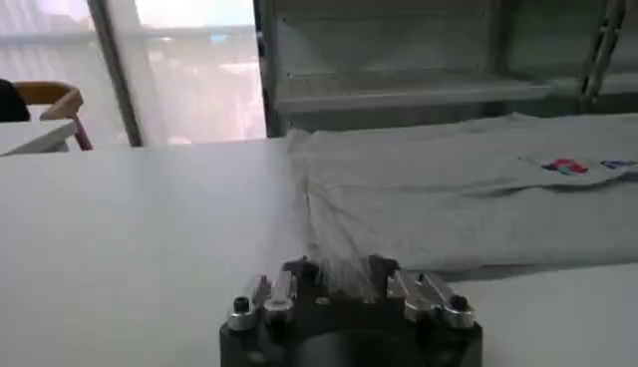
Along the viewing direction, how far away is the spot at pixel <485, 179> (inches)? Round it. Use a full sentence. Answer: The distance between the lens and the spot at pixel <485, 179> is 13 in.
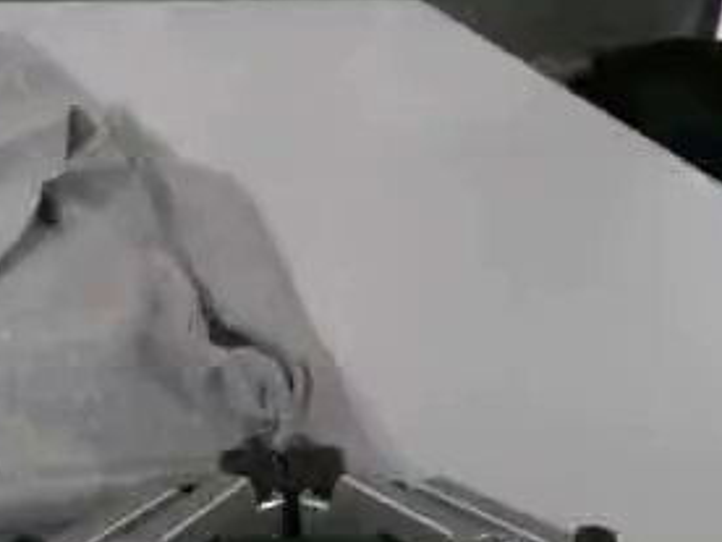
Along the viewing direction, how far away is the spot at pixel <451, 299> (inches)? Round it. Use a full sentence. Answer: The distance between the lens and the spot at pixel <451, 299> is 13 in.
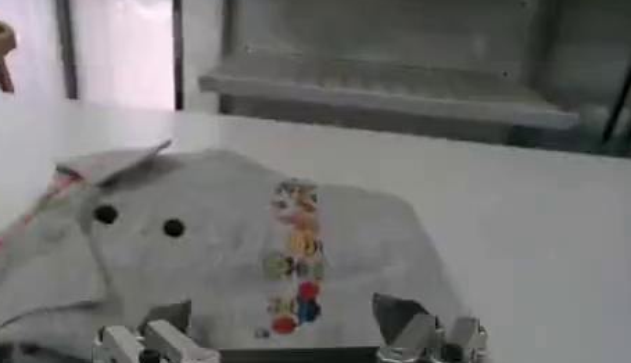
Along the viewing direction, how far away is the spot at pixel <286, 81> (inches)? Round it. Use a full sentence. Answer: The distance between the lens and the spot at pixel <286, 81> is 44 in.
